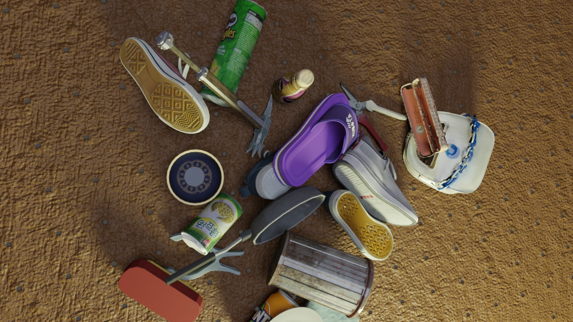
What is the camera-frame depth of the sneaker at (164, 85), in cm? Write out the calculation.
Opposite edges: (124, 41), (201, 131)
Physical size across the line of sight ≈ 23.8 cm
Size in pixels = sqrt((201 - 124)^2 + (131 - 41)^2) = 118 px
Focal length ≈ 410 px
Distance from the camera = focal length * physical size / size in pixels = 410 * 23.8 / 118 = 82.7 cm
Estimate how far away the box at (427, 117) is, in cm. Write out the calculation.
Opposite edges: (412, 80), (434, 154)
Physical size across the line of sight ≈ 18.1 cm
Size in pixels = sqrt((434 - 412)^2 + (154 - 80)^2) = 77 px
Distance from the camera = focal length * physical size / size in pixels = 410 * 18.1 / 77 = 96.4 cm
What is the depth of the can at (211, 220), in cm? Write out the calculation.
Opposite edges: (235, 199), (189, 247)
Physical size across the line of sight ≈ 13.6 cm
Size in pixels = sqrt((235 - 189)^2 + (247 - 199)^2) = 66 px
Distance from the camera = focal length * physical size / size in pixels = 410 * 13.6 / 66 = 84.5 cm
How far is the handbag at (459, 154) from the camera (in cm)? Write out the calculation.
Opposite edges: (403, 150), (492, 150)
Physical size across the line of sight ≈ 21.7 cm
Size in pixels = 492 - 403 = 89 px
Distance from the camera = focal length * physical size / size in pixels = 410 * 21.7 / 89 = 100.0 cm
